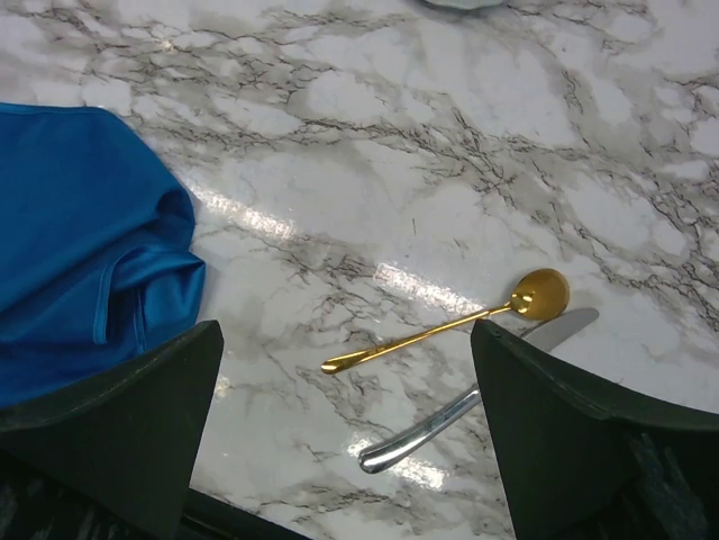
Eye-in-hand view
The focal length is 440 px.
Whether the cloth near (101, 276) is to the gripper's right. True or false? -> false
Along the approach axis, how far is the cloth ahead of the jaws? -> 11.1 cm
find the forward offset of the gold spoon from the fingertips along the approach axis -> 12.9 cm
